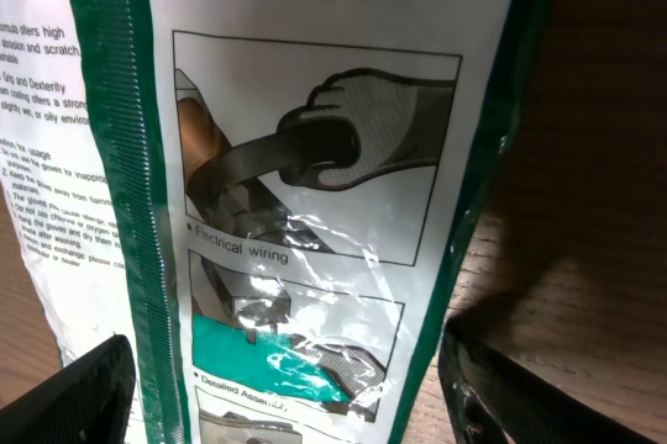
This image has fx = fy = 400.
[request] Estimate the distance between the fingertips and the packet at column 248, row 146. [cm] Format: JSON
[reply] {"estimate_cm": 5.3}
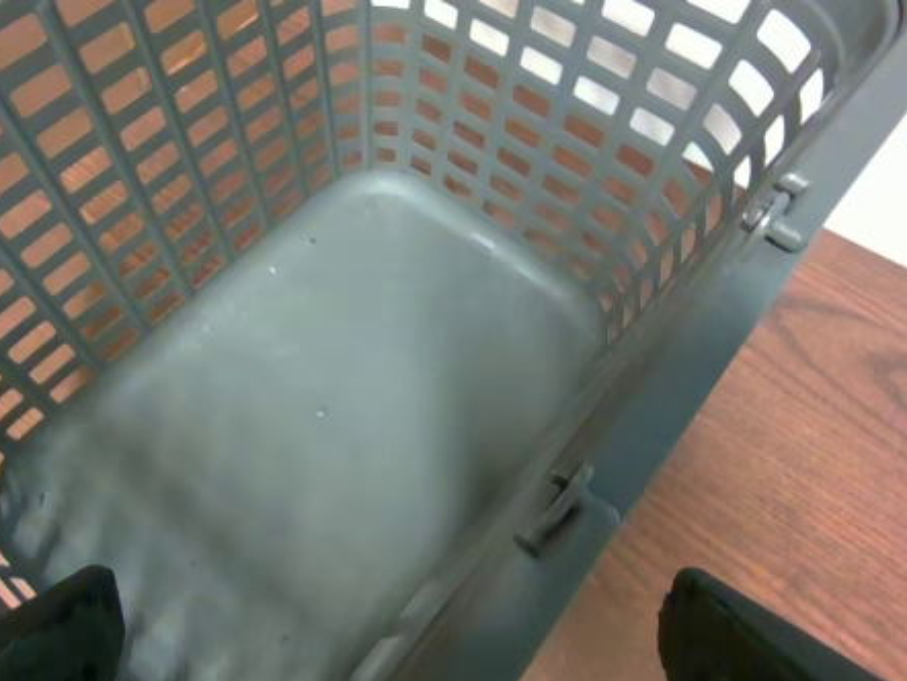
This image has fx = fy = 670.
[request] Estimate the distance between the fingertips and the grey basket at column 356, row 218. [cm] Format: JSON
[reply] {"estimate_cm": 42.4}
